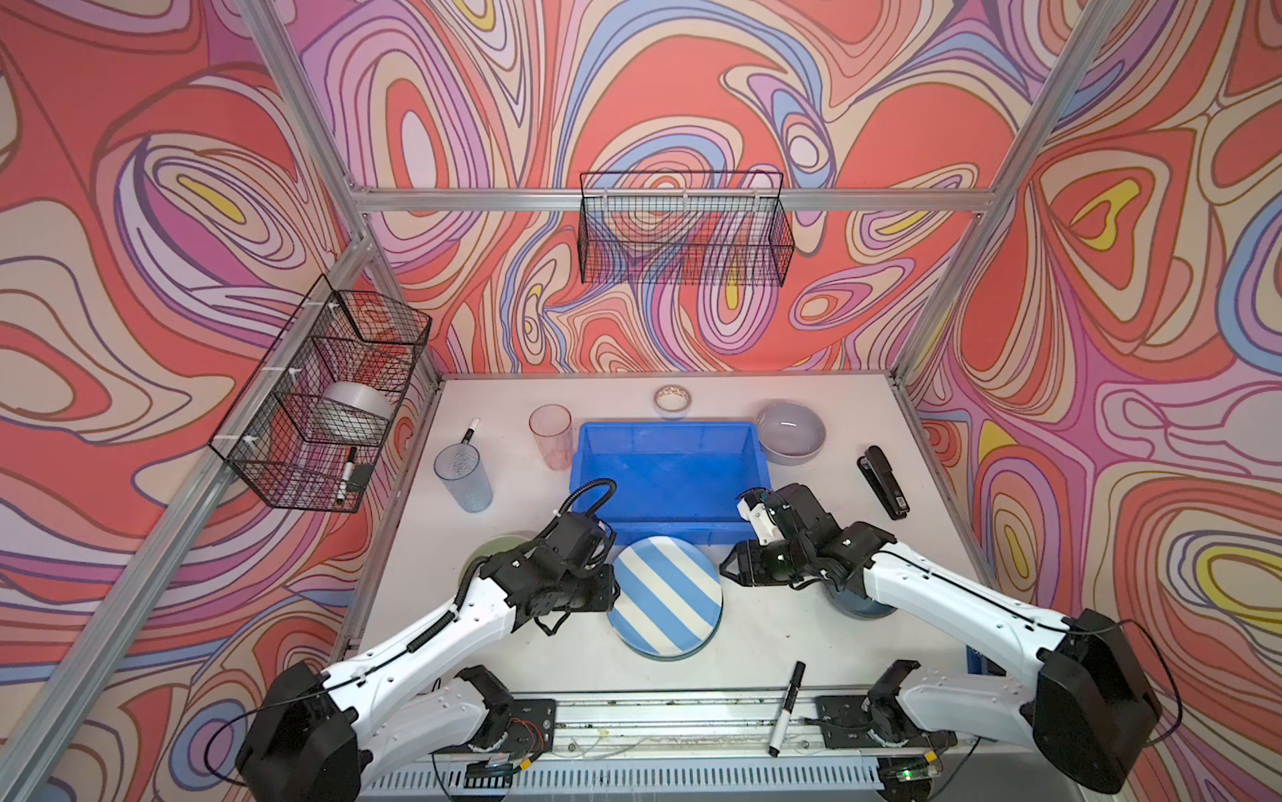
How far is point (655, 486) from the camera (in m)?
1.033
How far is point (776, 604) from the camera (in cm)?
87.2
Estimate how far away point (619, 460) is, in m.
1.069
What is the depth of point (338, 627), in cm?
87.9
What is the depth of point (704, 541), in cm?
94.4
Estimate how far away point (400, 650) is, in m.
0.461
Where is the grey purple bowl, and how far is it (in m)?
(796, 432), 1.100 m
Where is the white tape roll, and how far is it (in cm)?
(355, 412), 71.1 cm
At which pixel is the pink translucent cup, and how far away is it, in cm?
(551, 424), 97.0 cm
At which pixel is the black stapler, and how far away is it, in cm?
(875, 465), 101.1 cm
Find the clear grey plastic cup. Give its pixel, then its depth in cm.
(459, 467), 97.9 cm
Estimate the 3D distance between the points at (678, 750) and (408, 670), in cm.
46.5
